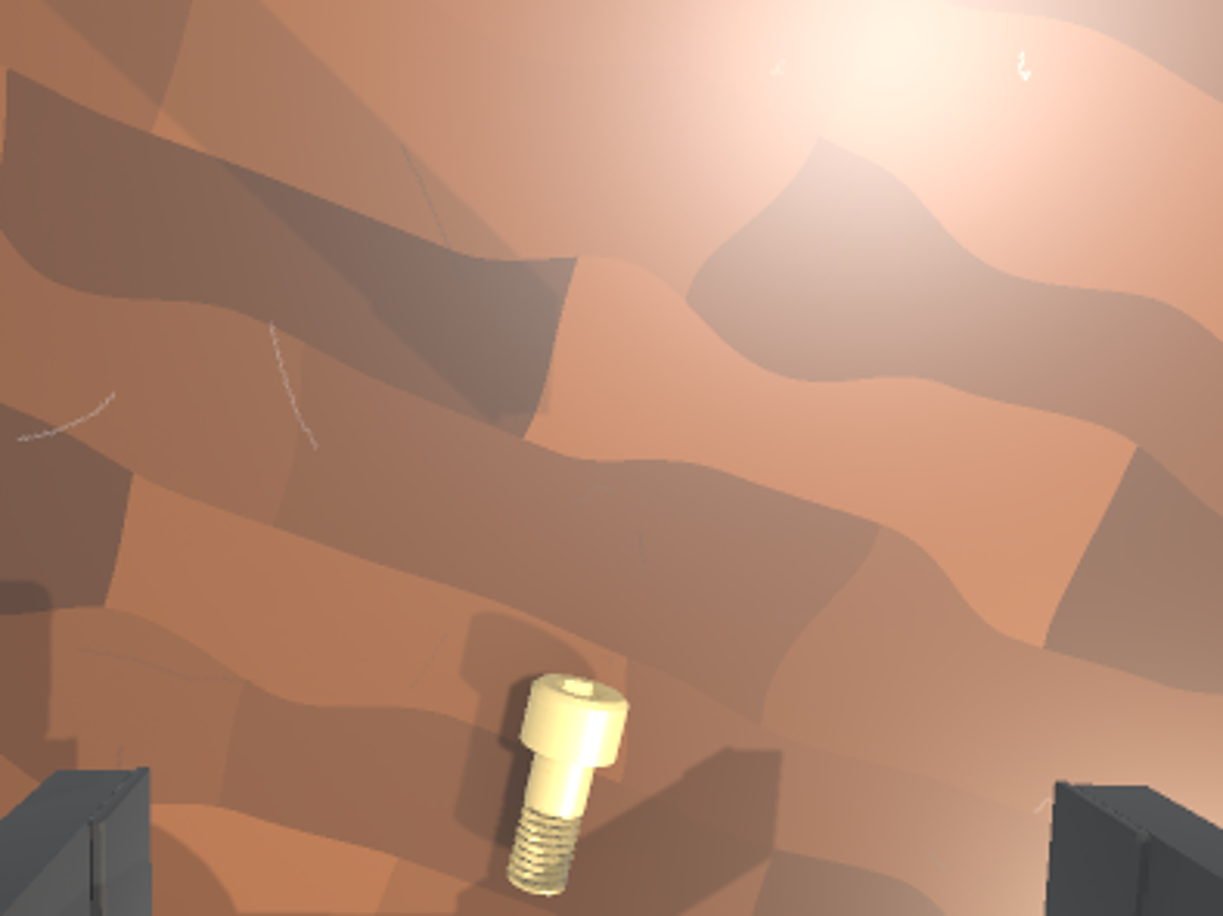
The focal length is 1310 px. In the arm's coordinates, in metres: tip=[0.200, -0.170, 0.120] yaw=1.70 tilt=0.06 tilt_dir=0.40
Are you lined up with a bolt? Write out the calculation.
Bolt: at (560, 774)
Where the gripper would land: (562, 711)
Gap right in the image ≈ 0.001 m
Gap up in the image ≈ -0.011 m
Image right, in the arm's axes = (cos(yaw), sin(yaw)) = (cos(1.70), sin(1.70)) = (-0.129, 0.992)
Image up, in the arm's axes = (-sin(yaw), cos(yaw)) = (-0.992, -0.129)
Move = gap right * image right + gap up * image up = 0.001 * (-0.129, 0.992) + (-0.011) * (-0.992, -0.129) = (0.011, 0.002) m
Goal = tip + move = (0.200, -0.170) + (0.011, 0.002) = (0.211, -0.168) m
Length of the move = sqrt(0.011^2 + 0.002^2) = 0.011 m
Lined up (within 0.02 m)? 0.011 < 0.02, so yes
